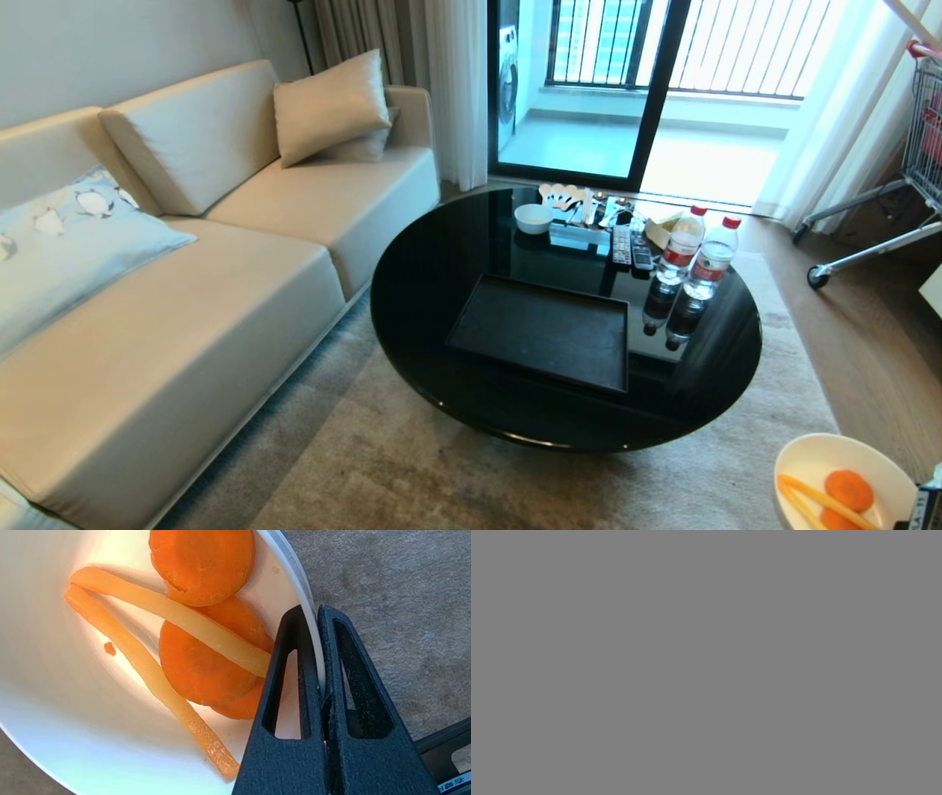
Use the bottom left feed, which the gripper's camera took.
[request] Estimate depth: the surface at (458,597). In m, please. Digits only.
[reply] 0.677
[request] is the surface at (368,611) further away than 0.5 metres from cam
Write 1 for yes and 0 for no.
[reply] 1
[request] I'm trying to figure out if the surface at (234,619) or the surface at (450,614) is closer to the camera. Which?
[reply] surface at (234,619)
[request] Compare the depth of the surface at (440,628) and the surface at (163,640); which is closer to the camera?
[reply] surface at (163,640)
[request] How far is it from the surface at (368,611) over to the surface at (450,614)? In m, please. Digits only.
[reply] 0.152
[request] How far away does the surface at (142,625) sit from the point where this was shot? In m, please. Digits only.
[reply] 0.155
